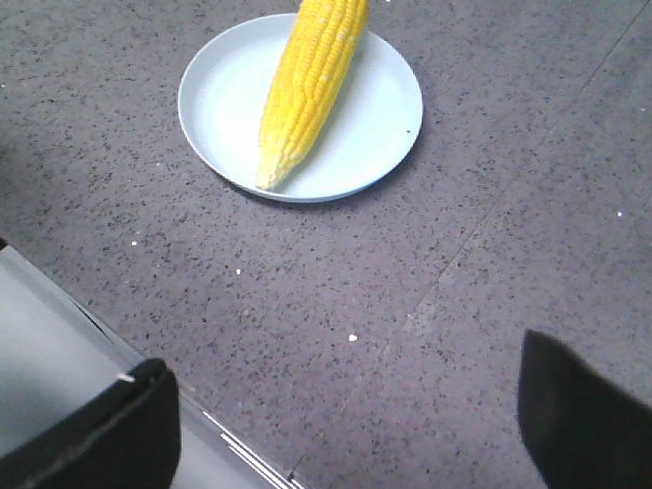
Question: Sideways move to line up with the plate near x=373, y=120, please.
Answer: right 1.9 centimeters

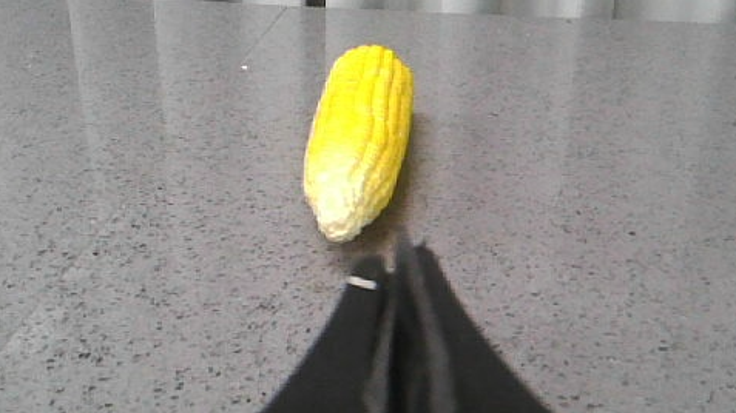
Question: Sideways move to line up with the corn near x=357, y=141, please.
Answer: left 1.6 centimeters

